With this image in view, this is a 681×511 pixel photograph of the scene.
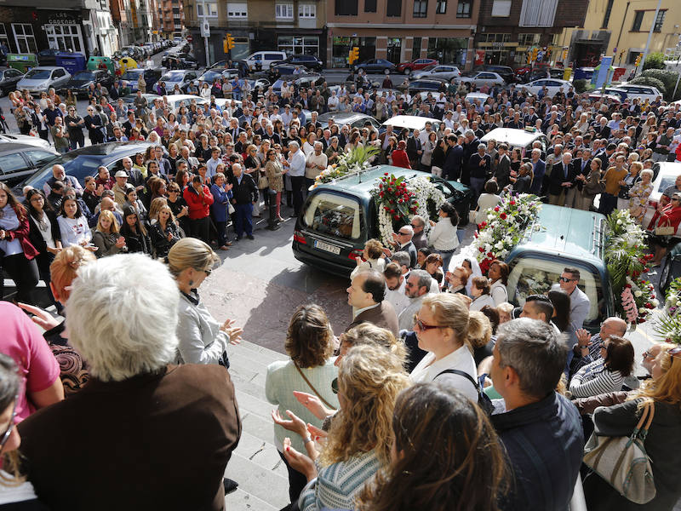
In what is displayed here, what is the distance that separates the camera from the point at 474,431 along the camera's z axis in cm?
143

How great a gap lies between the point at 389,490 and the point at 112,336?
1.09 metres

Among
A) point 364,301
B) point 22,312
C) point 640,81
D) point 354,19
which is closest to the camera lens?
point 22,312

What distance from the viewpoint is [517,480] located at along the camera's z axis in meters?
1.84

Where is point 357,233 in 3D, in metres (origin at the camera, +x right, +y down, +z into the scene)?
(0.27, -0.35, 7.17)

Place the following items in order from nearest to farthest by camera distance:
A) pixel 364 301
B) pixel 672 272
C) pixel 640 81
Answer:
1. pixel 364 301
2. pixel 672 272
3. pixel 640 81

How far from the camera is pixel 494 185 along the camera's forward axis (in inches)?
322

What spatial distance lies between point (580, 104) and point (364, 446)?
21.6m

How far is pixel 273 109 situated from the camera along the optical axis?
16.3m

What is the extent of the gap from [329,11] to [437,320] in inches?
1741

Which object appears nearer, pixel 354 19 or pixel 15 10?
pixel 15 10

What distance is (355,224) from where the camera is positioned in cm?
718

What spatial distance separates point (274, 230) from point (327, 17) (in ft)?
123

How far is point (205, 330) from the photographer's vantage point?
3.28m

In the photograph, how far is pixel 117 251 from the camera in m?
6.41

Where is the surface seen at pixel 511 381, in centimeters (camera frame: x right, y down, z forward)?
(82, 60, 213)

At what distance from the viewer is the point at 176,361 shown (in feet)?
11.1

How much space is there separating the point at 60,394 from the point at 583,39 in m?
55.3

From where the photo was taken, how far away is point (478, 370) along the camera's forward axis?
349 centimetres

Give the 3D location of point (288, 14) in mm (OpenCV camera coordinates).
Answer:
(-5037, -23126, 41967)

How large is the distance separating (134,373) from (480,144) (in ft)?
36.3

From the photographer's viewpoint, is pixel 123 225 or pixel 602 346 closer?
pixel 602 346

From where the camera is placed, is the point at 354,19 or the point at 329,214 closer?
the point at 329,214
